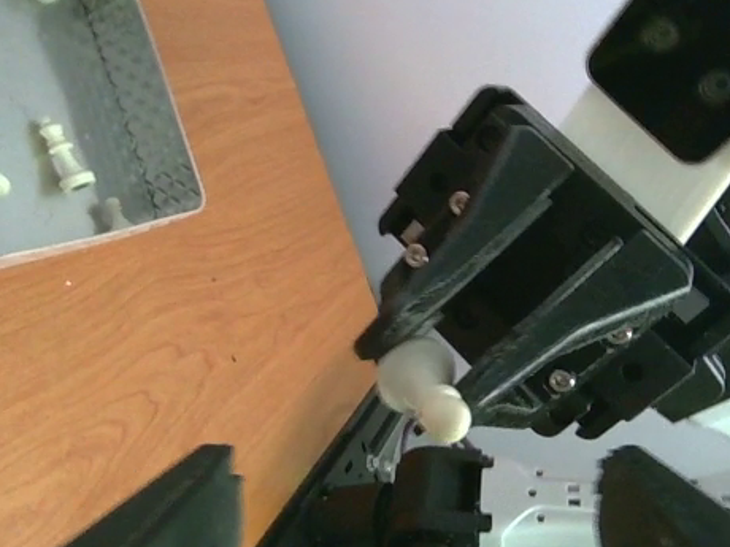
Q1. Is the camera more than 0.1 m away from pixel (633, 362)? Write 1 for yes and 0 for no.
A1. 1

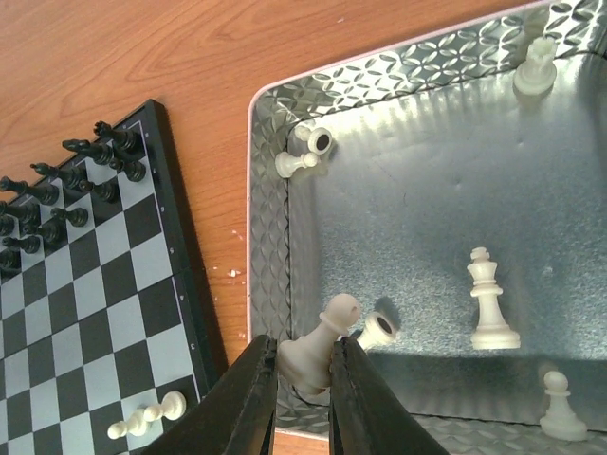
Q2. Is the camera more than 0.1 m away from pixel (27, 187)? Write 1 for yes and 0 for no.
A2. 1

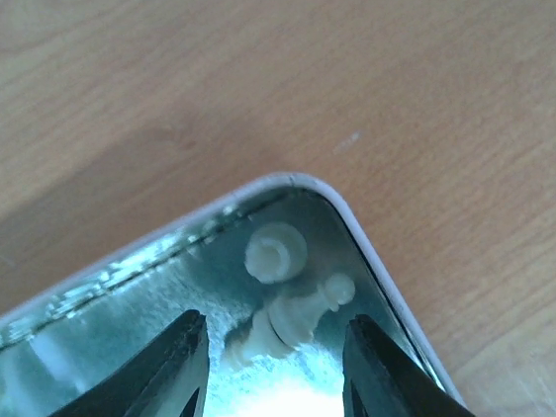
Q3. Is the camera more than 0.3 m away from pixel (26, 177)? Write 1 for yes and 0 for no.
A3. 0

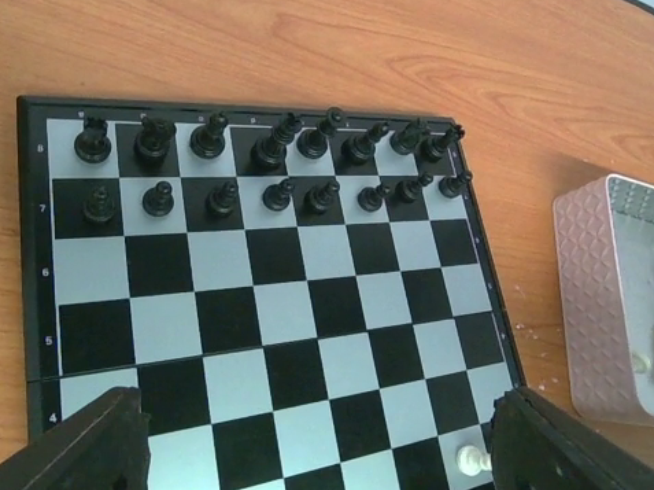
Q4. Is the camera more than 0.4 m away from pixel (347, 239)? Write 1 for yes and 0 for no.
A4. 0

